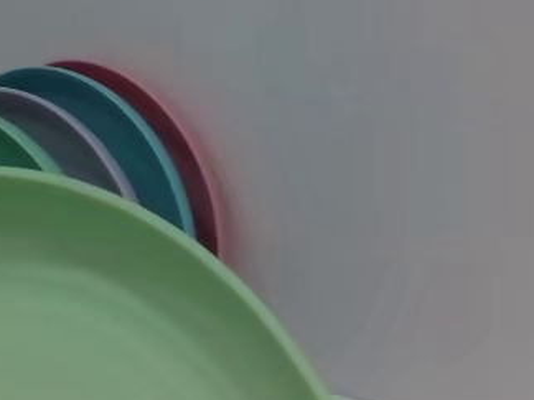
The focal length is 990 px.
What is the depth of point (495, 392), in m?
0.51
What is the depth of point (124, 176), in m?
0.54
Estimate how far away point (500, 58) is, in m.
0.46
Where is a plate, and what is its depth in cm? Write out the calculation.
Pixel: (126, 134)
Edge pixels: (22, 67), (184, 191)
Span in pixels = √((184 − 22)² + (191 − 67)²) = 204 px
True span ≈ 11.8 cm
Distance from the camera = focal length × true span ÷ span in pixels = 990 × 11.8 ÷ 204 = 57.3 cm
